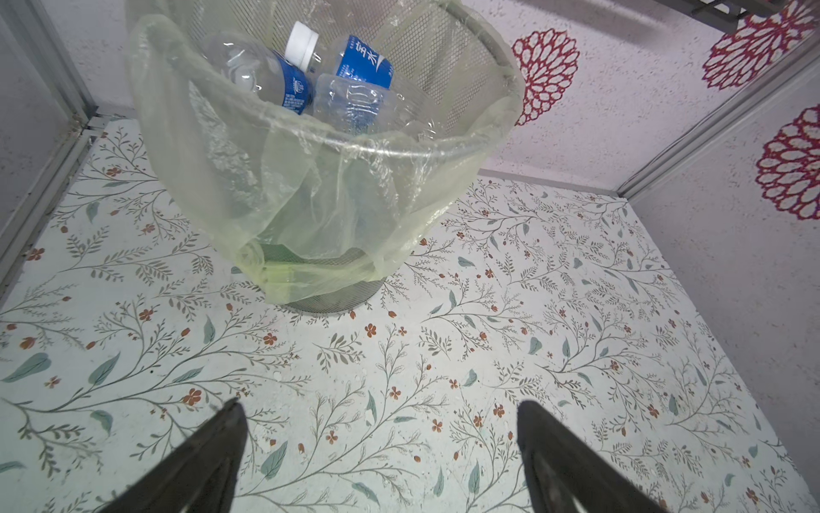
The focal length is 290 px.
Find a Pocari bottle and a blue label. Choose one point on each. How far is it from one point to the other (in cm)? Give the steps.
Pocari bottle: at (243, 59), depth ~ 22.9 cm
Blue label: at (363, 66), depth ~ 25.0 cm
Difference in the image plane ~ 9.3 cm
Depth difference = 25.0 - 22.9 = 2.1 cm
Total distance = sqrt(difference in the image plane**2 + depth difference**2) = sqrt(9.3**2 + 2.1**2) = 9.5 cm
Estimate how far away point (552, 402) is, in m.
0.398
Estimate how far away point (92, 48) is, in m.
0.412
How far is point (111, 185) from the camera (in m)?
0.393
